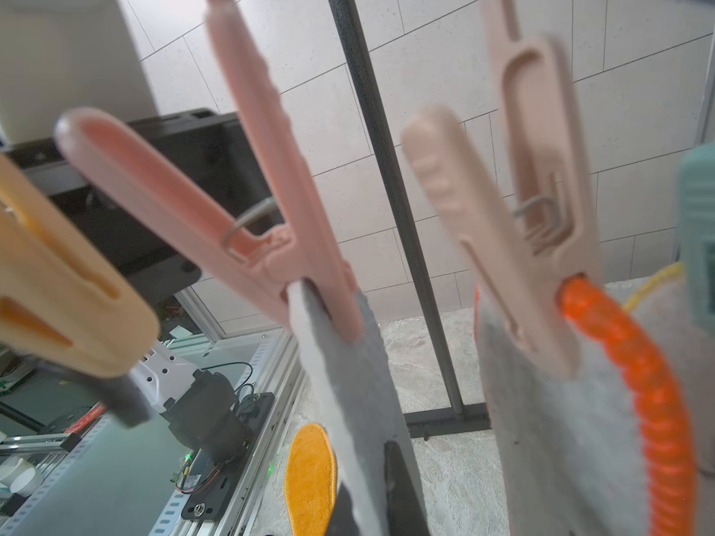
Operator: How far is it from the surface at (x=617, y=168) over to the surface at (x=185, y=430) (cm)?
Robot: Estimated: 76.2 cm.
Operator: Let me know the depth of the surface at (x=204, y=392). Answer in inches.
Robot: 18.2 in, roughly.
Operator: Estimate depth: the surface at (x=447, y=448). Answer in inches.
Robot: 15.1 in from the camera.
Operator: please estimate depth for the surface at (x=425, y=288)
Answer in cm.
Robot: Estimated at 29.9 cm.
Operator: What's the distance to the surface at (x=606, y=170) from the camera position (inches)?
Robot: Its depth is about 18.3 in.
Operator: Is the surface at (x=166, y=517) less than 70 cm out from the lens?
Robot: Yep.
